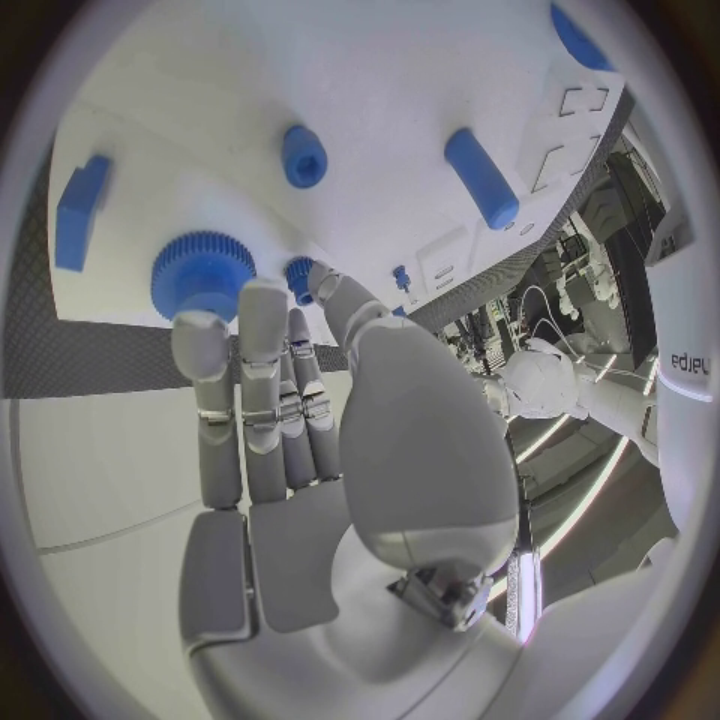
farther of point <459, 224> and point <347, 207>: Point <459, 224>.
distance from point <405, 195> to point <464, 275>: 21.0 centimeters.
nearer item, point <405, 195> vs point <464, 275>: Point <405, 195>.
range to point <264, 261>: 10.9 centimeters.
